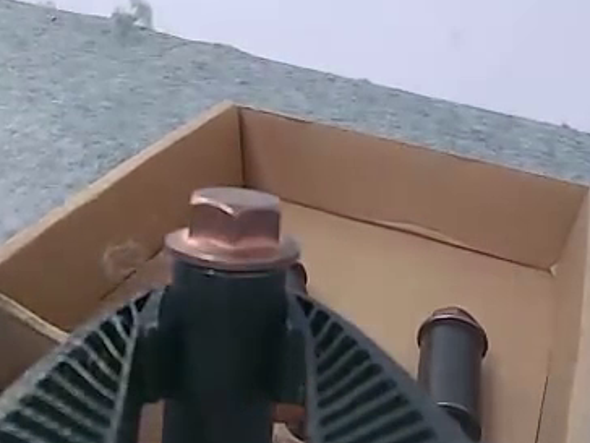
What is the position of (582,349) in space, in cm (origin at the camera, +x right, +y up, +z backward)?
(7.0, -3.1, -18.6)

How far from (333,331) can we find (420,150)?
0.178m

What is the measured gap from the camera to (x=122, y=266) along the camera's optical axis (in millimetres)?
246

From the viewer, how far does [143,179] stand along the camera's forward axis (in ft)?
0.805

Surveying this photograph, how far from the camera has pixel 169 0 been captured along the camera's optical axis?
0.496m

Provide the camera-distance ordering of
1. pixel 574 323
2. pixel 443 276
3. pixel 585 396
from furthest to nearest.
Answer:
pixel 443 276
pixel 574 323
pixel 585 396

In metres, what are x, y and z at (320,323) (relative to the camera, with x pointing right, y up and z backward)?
(0.004, -0.015, -0.113)

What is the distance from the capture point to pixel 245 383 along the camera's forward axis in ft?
0.367

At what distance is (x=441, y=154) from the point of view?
0.275m

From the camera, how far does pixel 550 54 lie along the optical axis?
39.7cm

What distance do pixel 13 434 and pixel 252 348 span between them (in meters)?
0.036

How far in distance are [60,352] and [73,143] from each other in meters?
0.270

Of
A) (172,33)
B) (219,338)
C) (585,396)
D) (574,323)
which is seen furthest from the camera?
(172,33)

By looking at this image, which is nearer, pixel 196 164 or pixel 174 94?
pixel 196 164

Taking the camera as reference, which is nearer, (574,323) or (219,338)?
(219,338)

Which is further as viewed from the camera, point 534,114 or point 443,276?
point 534,114

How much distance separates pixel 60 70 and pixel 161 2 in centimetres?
10.1

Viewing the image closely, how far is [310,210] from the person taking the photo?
30.3 cm

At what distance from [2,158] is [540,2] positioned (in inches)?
11.31

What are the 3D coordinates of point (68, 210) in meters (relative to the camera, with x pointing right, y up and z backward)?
(-0.067, 0.003, -0.215)

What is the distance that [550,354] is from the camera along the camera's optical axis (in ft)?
0.787

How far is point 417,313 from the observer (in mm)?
251
